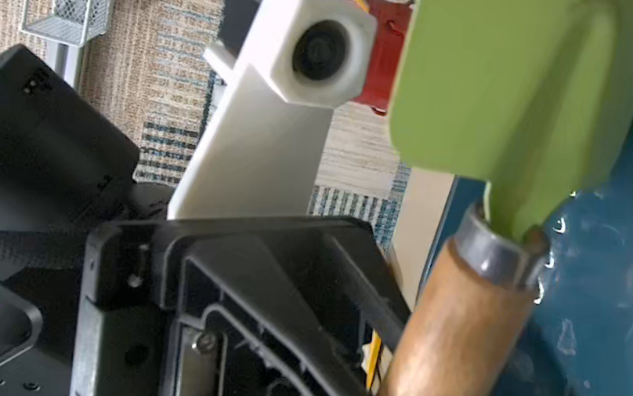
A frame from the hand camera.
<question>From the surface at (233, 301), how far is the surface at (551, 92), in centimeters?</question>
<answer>10.5 centimeters</answer>
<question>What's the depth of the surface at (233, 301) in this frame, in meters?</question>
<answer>0.161 meters</answer>
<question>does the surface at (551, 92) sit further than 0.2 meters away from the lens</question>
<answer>no</answer>
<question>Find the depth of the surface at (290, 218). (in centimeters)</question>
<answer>20.2 centimeters</answer>
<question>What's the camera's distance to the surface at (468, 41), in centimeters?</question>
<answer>9.0 centimeters</answer>
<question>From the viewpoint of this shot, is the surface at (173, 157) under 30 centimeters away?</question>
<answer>no</answer>
